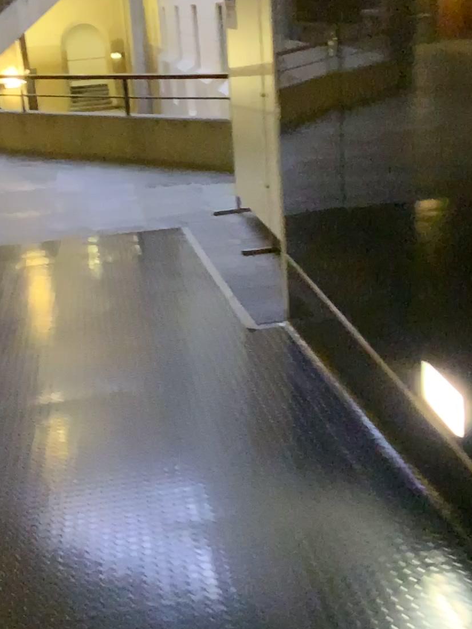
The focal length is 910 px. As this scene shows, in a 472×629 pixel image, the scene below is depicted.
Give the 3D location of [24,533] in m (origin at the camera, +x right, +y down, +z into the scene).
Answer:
(-0.58, 0.60, 2.53)

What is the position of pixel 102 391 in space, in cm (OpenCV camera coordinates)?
(-52, 30, 357)

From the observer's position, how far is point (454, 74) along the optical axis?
2086mm

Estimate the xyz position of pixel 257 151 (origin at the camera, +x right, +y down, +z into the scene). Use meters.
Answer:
(0.11, -0.81, 4.49)

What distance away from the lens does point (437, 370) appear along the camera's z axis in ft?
8.01

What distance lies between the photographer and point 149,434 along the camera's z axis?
3.15 metres

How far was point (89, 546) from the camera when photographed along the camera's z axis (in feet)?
8.03

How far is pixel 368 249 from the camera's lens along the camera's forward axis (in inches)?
119

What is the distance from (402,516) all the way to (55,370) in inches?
70.4

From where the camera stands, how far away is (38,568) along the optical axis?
2361 millimetres

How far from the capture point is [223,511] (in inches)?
102

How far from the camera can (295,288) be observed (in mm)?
4061

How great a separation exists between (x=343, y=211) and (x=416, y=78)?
89 cm

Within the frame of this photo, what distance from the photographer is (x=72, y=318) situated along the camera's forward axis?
14.5 feet
